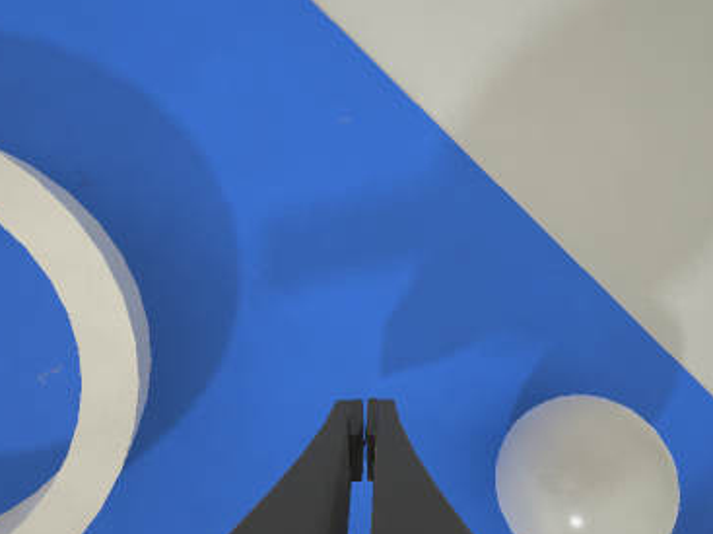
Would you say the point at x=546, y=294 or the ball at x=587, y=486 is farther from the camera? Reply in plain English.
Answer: Out of the point at x=546, y=294 and the ball at x=587, y=486, the one further from the camera is the point at x=546, y=294.
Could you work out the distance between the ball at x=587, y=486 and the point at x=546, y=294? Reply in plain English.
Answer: From the ball at x=587, y=486 to the point at x=546, y=294 it is 56 millimeters.
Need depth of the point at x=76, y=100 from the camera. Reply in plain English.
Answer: The camera is separated from the point at x=76, y=100 by 129 millimeters.
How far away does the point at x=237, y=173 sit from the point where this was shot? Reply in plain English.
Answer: The camera sees the point at x=237, y=173 at a depth of 137 millimeters.
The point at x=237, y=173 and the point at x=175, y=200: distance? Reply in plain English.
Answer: The direct distance between the point at x=237, y=173 and the point at x=175, y=200 works out to 15 millimeters.
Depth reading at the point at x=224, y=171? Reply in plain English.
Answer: The range from the camera to the point at x=224, y=171 is 136 millimeters.
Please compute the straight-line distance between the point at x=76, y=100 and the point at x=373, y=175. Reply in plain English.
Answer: The Euclidean distance from the point at x=76, y=100 to the point at x=373, y=175 measures 66 millimeters.
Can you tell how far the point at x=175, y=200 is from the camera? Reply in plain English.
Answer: The z-distance from the camera to the point at x=175, y=200 is 134 millimeters.
